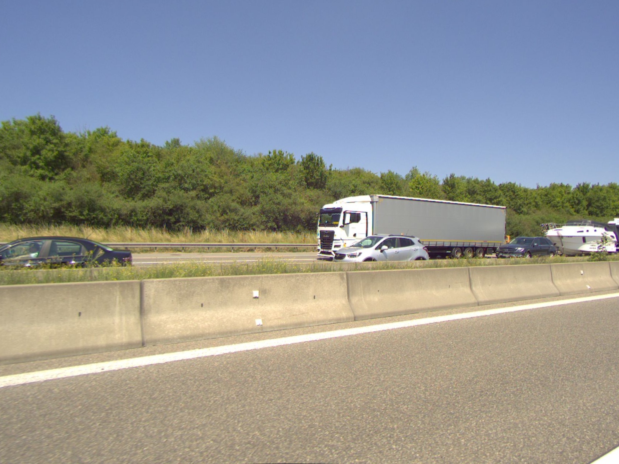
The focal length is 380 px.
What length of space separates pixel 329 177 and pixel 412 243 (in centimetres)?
3575

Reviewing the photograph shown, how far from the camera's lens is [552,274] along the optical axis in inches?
426

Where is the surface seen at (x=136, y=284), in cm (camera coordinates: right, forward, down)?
(-232, 501, 68)

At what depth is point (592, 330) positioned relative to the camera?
6427 mm

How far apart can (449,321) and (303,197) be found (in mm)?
38039

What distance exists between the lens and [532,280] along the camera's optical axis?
10.3m

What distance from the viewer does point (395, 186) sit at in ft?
186

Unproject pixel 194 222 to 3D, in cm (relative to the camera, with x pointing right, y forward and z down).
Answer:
(-1116, 3655, -87)

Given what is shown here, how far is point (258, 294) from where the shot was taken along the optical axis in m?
5.96

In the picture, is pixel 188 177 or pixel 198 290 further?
pixel 188 177

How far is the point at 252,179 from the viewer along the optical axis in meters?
42.4

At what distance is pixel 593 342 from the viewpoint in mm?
5567

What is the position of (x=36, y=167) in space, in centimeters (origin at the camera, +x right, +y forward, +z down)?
(-2391, 3231, -541)

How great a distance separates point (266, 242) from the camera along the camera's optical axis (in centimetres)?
3234

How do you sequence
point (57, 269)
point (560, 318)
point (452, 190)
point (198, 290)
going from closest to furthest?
1. point (198, 290)
2. point (57, 269)
3. point (560, 318)
4. point (452, 190)

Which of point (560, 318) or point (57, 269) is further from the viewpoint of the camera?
point (560, 318)

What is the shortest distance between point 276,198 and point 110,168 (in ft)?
55.9

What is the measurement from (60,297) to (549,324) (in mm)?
7482

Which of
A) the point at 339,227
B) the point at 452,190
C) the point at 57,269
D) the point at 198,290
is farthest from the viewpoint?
the point at 452,190

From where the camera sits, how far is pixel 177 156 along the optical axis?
45.2 meters

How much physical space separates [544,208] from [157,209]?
71.0 meters

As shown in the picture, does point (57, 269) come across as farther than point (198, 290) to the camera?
Yes

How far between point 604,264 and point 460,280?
7.18 m
